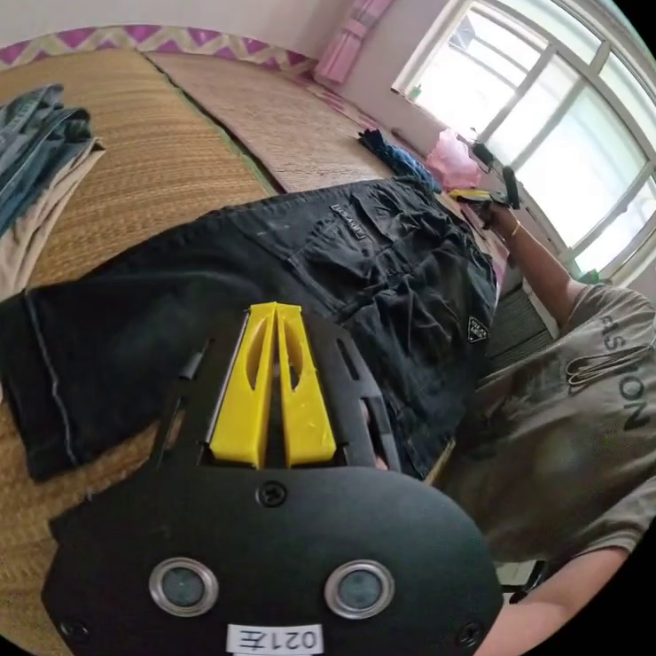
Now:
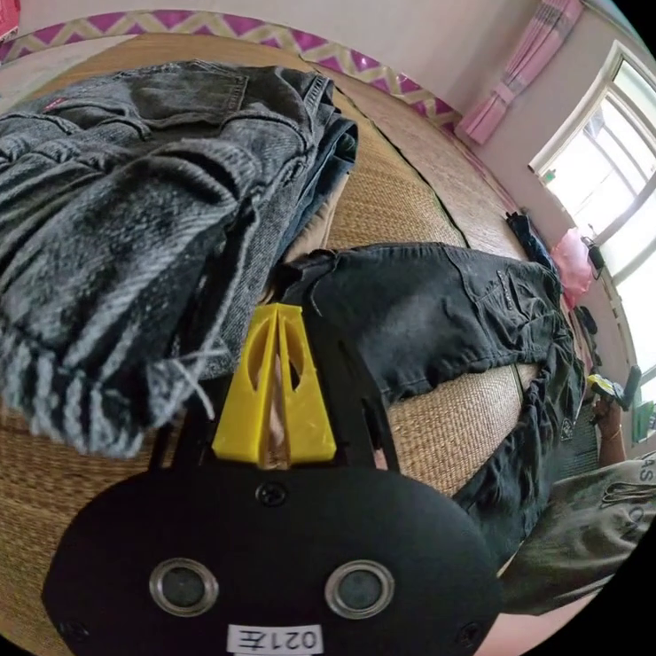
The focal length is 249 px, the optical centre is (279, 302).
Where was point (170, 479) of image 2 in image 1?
on the gripper
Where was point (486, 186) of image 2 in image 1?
[342, 118]
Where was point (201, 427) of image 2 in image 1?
on the gripper
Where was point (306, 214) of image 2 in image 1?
[21, 208]
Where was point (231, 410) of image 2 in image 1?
moved
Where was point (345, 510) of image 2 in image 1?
on the gripper
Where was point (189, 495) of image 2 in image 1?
on the gripper
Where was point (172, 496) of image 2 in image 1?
on the gripper
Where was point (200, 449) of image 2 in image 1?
on the gripper
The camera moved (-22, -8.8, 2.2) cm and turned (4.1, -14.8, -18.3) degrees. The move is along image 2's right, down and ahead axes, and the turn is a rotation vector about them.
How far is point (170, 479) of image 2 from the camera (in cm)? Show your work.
Match in image 1: it moves with the camera, so can't triangulate
Estimated depth ≈ 4.8 cm
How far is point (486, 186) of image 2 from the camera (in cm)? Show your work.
Match in image 1: (342, 118)
Lens distortion: too large to triangulate
Estimated depth ≈ 93.5 cm
